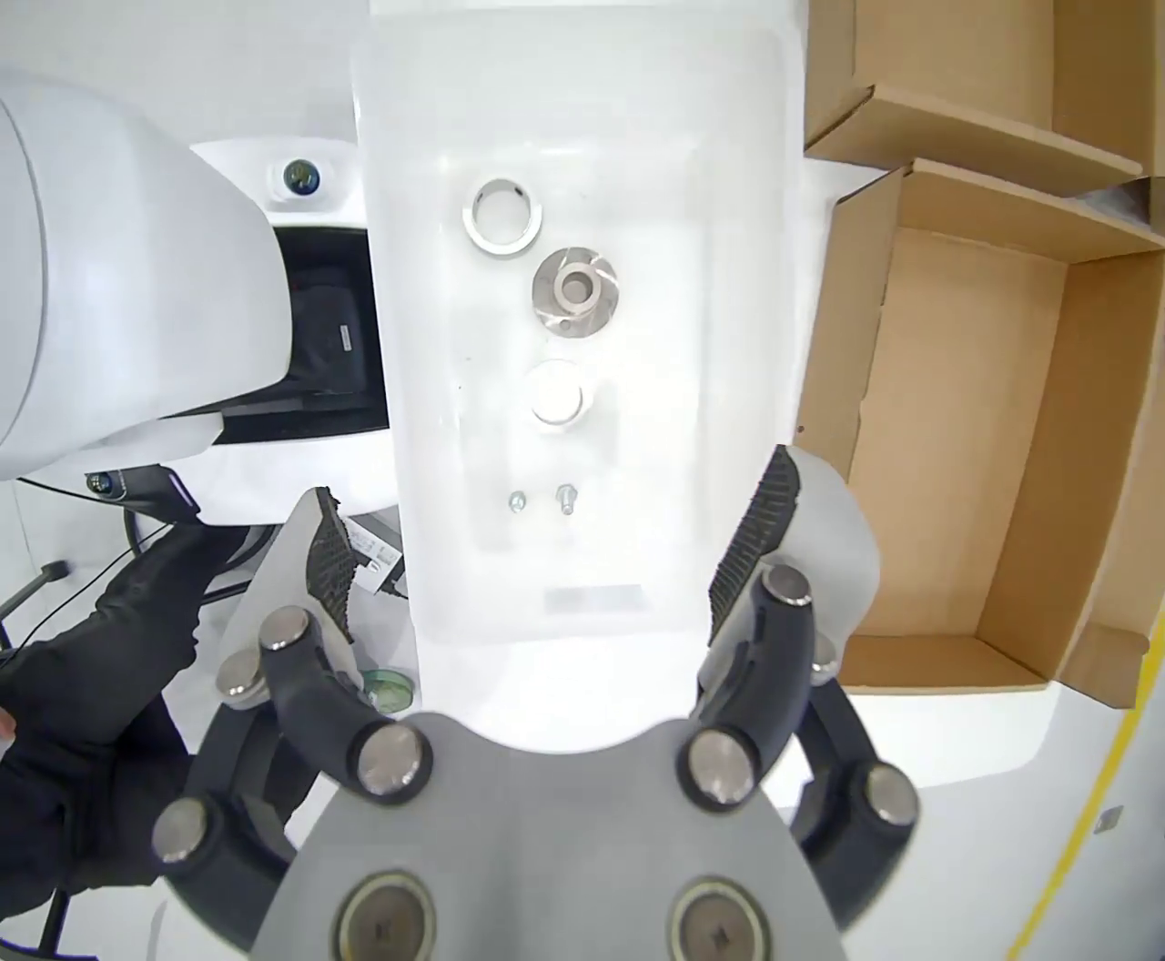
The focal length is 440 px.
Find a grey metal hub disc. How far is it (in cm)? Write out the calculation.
Position in the image: (577, 290)
Edge pixels: (575, 247), (575, 338)
Apparent span = 338 - 247 = 91 px
Real span ≈ 5.5 cm
Depth = focal length · real span / apparent span = 440 · 5.5 / 91 = 26.6 cm
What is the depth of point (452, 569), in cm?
32.5
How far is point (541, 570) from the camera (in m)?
0.327
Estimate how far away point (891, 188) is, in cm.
22.4
